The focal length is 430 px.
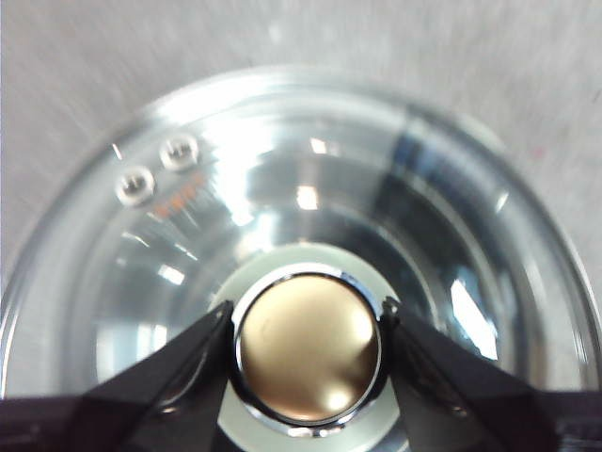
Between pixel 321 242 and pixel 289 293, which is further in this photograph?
pixel 321 242

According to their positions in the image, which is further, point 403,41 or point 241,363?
point 403,41

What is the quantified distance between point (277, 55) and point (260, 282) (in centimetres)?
30.6

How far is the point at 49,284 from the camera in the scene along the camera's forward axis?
22.4 centimetres

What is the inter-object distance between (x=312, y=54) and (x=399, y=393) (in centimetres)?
34.4

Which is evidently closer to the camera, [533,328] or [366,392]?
[366,392]

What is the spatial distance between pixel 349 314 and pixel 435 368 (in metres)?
0.04

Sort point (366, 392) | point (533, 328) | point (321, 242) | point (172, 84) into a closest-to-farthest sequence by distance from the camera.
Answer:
point (366, 392)
point (533, 328)
point (321, 242)
point (172, 84)

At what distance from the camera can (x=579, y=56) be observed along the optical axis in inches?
16.50

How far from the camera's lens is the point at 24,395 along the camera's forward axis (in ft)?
0.26

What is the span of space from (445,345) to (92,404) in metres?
0.10

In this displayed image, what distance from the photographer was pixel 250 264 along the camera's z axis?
0.18 meters

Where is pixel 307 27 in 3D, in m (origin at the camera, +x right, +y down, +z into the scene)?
(-0.001, -0.193, 0.416)

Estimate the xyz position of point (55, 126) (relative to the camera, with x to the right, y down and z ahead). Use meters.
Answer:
(-0.226, -0.089, 0.384)

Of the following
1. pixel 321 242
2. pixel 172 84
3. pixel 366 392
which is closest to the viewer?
pixel 366 392

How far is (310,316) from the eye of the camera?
0.15m

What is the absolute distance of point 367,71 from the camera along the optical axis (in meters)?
0.41

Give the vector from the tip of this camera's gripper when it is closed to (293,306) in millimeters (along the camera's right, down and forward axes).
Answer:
(-5, 2, 22)

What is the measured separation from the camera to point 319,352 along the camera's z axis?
14.9cm

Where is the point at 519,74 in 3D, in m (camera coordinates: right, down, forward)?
(0.203, -0.145, 0.412)

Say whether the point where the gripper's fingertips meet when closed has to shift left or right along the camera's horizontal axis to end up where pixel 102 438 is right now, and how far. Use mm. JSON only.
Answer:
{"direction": "left", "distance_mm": 45}

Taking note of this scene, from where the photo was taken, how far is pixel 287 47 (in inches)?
16.12

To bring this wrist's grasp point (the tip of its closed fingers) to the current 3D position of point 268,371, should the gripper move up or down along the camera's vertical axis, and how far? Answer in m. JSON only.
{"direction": "down", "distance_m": 0.024}

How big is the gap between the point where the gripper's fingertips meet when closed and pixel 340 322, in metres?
0.02

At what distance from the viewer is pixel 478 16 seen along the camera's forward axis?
1.397ft

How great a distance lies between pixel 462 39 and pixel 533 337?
312 mm

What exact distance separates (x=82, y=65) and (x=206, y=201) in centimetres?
25.3
